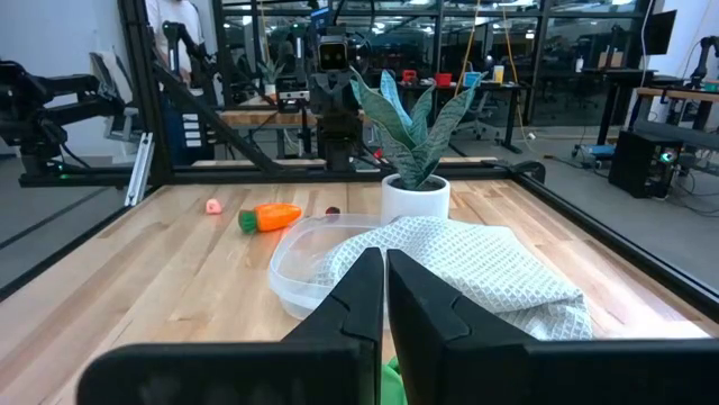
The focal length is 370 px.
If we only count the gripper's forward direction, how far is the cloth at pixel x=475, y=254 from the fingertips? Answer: 23.5 cm
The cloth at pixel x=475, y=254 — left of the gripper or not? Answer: no
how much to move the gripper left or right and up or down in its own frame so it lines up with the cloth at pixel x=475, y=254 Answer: 11.0 cm right and 12.6 cm down
